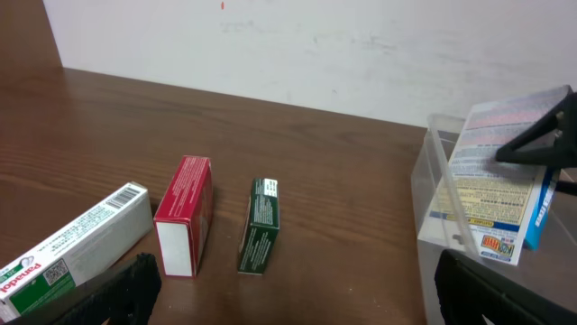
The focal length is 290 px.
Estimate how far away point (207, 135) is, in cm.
46.6
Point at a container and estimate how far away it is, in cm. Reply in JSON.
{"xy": [544, 272], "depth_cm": 32.0}
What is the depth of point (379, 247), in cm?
31.9
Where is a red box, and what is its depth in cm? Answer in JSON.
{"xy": [183, 218], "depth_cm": 22.2}
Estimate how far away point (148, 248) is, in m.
0.279
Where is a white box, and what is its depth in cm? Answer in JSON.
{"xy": [83, 248], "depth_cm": 22.1}
